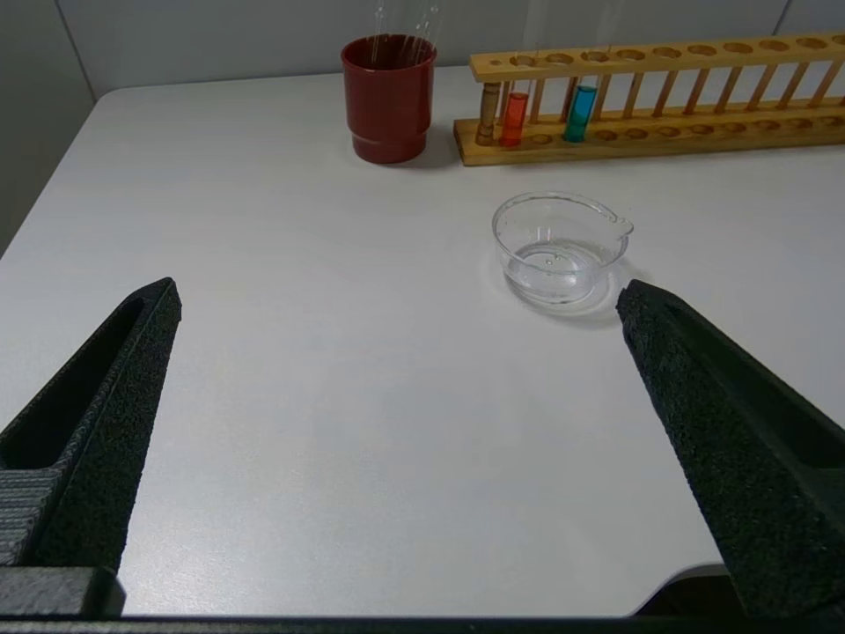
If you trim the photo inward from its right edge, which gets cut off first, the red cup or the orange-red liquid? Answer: the orange-red liquid
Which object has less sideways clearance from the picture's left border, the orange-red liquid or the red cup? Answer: the red cup
